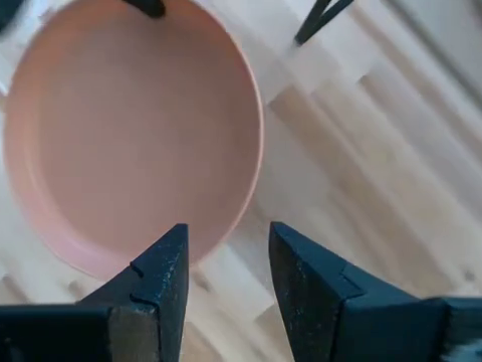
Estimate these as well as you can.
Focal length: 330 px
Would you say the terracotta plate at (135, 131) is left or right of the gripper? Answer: left
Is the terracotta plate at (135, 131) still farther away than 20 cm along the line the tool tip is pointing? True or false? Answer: false
